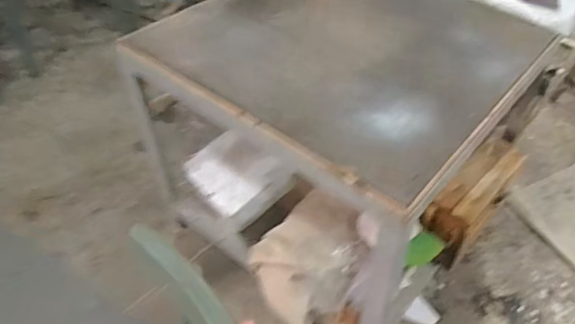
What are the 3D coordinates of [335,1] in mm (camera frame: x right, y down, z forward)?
(126, -412, 1221)

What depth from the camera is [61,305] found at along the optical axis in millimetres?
1521

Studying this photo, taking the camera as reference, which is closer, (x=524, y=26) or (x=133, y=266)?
(x=524, y=26)

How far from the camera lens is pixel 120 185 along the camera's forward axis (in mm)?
1764

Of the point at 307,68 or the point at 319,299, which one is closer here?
the point at 307,68

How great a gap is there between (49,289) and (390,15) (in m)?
1.277

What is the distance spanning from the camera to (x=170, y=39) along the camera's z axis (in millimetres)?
1214

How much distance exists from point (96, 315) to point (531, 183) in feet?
5.334

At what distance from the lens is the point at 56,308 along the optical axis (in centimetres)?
151.3

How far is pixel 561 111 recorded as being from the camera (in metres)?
2.102

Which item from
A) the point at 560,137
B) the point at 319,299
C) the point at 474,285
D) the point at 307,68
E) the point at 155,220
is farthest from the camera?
the point at 560,137

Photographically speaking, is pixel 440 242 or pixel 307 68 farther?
pixel 440 242

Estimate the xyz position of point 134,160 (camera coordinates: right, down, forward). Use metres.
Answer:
(-0.549, -0.004, 1.790)

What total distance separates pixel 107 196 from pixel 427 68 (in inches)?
47.45

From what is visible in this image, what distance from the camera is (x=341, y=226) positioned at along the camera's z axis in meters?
1.368

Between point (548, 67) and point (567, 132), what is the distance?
1.013 m

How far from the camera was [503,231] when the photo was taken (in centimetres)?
161.3

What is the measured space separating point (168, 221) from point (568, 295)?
4.529ft

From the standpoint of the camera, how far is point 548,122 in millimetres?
2024

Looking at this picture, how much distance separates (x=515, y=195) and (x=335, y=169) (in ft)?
4.023

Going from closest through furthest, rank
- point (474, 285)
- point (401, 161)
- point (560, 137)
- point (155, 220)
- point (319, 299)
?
point (401, 161), point (319, 299), point (474, 285), point (155, 220), point (560, 137)

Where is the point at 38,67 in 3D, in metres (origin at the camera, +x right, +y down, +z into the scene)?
(-1.208, -0.461, 2.472)

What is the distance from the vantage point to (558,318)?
1391 millimetres
